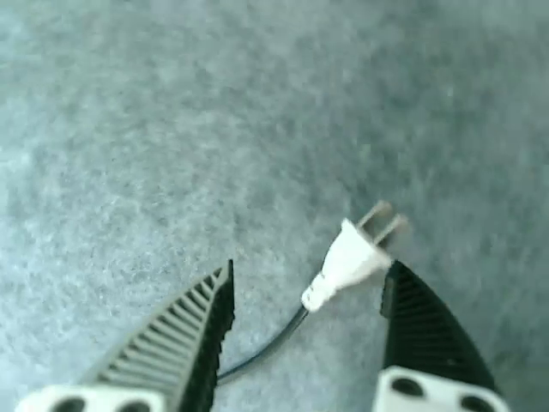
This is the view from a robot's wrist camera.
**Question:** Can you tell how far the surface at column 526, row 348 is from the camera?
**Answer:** 17.0 cm.

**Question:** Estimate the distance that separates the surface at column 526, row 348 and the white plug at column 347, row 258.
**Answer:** 9.2 cm.

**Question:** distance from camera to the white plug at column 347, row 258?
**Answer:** 15.6 cm.

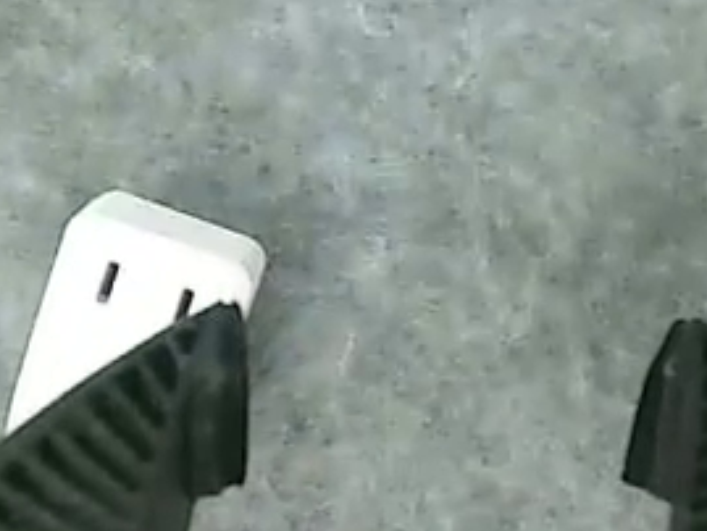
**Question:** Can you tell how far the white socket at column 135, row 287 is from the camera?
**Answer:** 18.2 cm.

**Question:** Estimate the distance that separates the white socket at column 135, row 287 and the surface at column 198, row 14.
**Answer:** 5.2 cm.

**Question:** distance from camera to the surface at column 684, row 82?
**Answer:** 20.4 cm.

